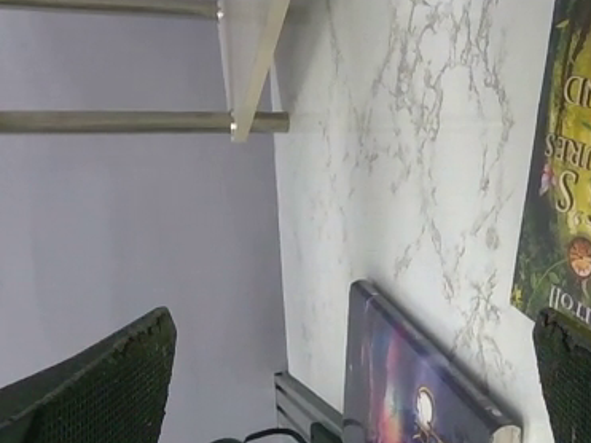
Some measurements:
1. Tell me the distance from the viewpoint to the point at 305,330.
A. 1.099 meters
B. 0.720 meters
B.
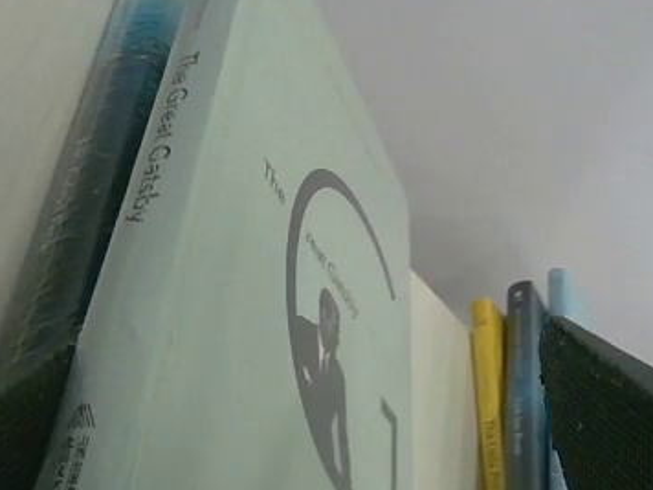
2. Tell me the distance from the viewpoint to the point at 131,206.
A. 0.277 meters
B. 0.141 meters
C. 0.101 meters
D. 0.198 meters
B.
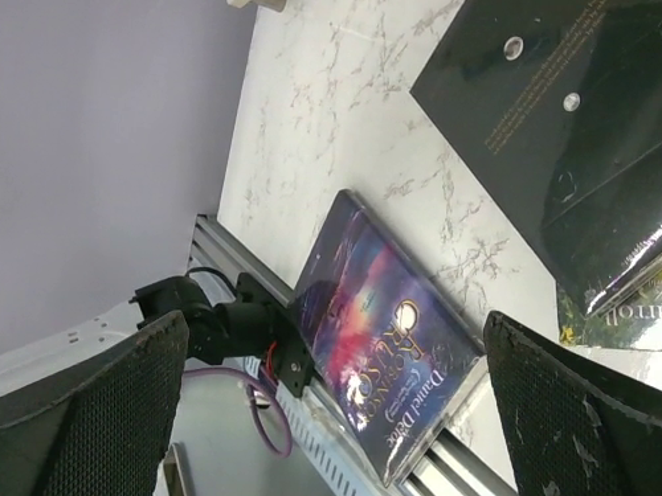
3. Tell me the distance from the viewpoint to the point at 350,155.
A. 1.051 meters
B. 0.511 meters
B.
